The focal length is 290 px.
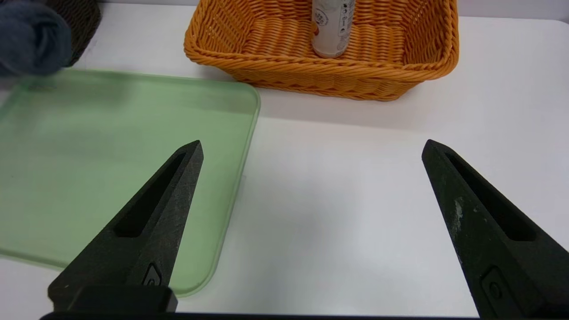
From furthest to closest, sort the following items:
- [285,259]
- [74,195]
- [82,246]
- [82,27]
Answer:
[82,27] → [74,195] → [82,246] → [285,259]

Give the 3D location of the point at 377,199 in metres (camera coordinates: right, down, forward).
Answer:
(0.100, 0.042, 0.320)

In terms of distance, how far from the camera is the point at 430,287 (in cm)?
27.6

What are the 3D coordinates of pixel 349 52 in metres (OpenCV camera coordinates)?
(0.087, -0.153, 0.404)

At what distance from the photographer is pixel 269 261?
300mm

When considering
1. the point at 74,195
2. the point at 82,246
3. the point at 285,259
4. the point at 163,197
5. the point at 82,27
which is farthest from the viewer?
the point at 82,27

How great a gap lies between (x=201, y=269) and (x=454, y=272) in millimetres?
254

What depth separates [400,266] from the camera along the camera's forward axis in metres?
0.287

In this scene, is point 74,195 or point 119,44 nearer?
point 74,195

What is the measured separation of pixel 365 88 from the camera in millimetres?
340

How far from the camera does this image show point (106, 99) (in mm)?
417

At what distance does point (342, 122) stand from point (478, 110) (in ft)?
0.558

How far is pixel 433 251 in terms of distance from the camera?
0.290 meters

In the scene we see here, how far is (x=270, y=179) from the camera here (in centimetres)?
34.2

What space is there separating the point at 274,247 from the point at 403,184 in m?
0.160

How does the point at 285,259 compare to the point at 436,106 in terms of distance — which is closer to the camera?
the point at 285,259

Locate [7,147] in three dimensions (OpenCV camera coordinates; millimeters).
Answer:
(-384, -19, 394)

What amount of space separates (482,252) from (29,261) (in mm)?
429

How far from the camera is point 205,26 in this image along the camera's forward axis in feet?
1.157

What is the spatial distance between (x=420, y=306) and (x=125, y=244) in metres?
0.283

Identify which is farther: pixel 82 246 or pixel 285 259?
pixel 82 246

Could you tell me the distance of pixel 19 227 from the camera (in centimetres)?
34.0

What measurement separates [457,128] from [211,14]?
0.337 meters
